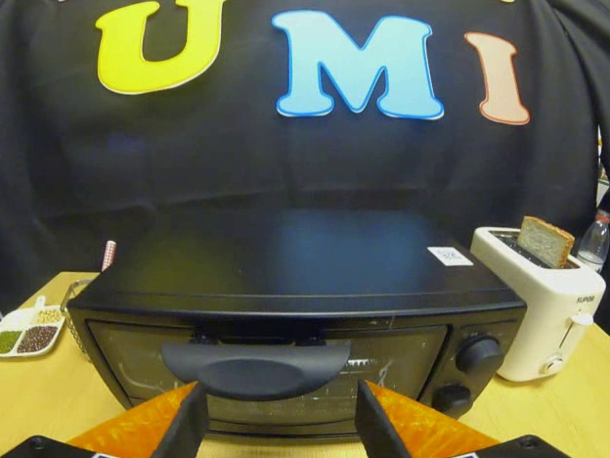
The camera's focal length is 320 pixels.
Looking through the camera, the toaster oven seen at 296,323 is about 0.143 m away.
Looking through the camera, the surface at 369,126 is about 0.629 m away.
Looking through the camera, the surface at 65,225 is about 0.608 m away.
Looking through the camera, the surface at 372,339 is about 0.148 m away.
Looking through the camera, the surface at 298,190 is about 0.656 m away.
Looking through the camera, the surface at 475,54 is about 0.580 m away.
